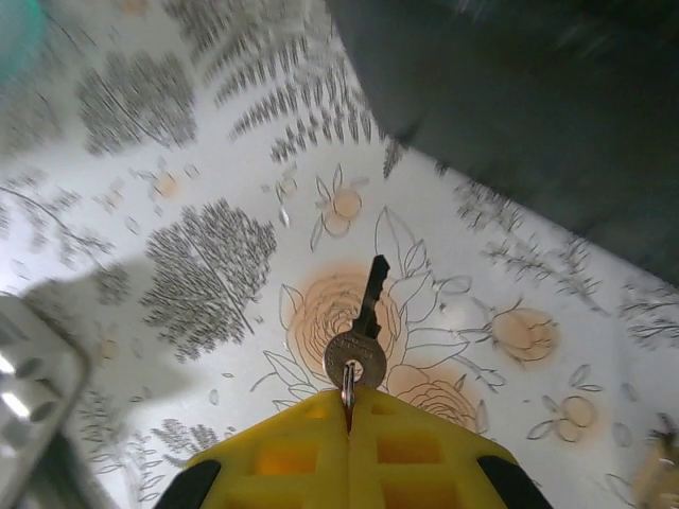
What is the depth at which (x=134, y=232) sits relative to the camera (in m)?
0.17

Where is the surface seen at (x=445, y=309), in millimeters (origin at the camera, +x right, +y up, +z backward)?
(33, -18, -135)

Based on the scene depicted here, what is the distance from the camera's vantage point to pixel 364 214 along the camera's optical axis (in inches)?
5.83

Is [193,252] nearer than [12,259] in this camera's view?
Yes

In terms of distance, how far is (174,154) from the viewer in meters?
0.18

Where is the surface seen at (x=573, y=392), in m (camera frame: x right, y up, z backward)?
(0.068, -0.041, -0.121)

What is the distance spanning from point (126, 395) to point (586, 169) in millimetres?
173

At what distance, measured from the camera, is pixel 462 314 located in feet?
0.44

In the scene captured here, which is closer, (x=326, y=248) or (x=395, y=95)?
(x=395, y=95)

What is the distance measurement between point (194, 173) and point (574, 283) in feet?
0.48

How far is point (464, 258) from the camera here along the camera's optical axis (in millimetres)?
136

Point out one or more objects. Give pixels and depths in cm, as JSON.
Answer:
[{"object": "key", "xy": [361, 318], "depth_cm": 9.9}]

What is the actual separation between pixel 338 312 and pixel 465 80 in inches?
3.43

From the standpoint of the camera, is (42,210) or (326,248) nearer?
(326,248)

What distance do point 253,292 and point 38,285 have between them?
108 millimetres

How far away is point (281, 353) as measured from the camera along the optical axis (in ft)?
0.49

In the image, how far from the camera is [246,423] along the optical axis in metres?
0.15

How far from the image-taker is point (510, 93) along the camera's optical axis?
0.08m
